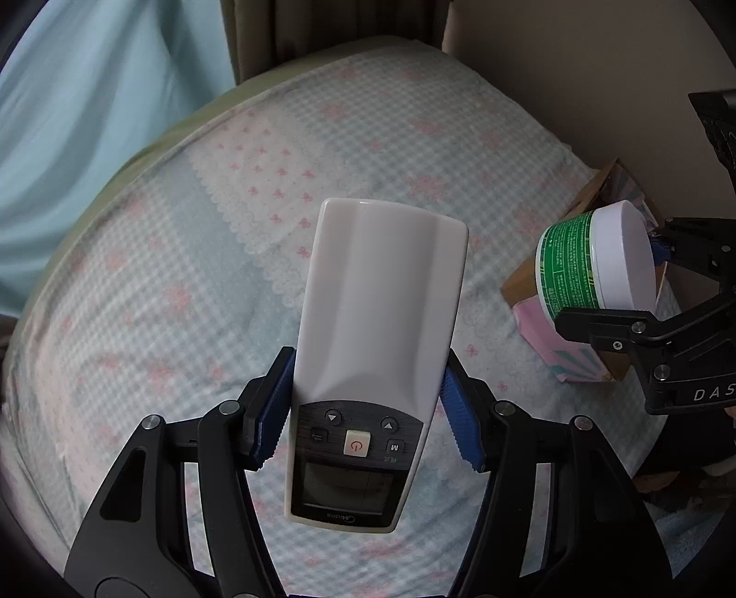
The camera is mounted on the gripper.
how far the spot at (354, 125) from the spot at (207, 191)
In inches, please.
10.4 inches
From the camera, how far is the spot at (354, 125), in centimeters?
42.1 centimeters
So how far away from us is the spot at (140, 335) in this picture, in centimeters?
31.4 centimeters
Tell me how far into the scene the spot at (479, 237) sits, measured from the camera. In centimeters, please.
36.2 centimeters
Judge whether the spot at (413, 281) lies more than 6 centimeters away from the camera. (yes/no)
yes
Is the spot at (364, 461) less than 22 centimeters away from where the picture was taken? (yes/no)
yes
